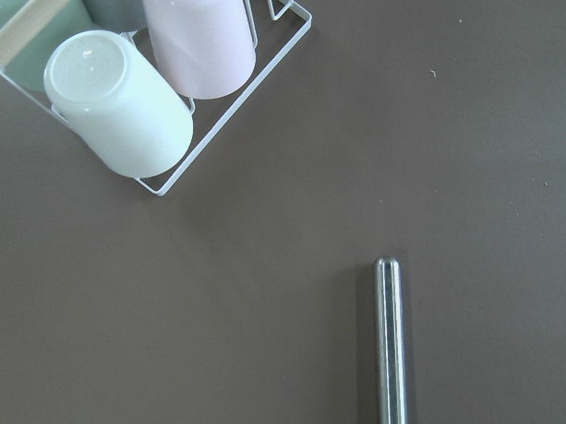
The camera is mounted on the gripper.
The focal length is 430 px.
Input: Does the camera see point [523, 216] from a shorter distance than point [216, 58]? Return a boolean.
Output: False
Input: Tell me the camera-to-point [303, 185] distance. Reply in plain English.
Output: Estimated at 15.5 in.
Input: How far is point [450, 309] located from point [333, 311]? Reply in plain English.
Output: Looks like 4.1 in.
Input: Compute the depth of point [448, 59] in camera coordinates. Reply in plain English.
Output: It's 16.3 in away.
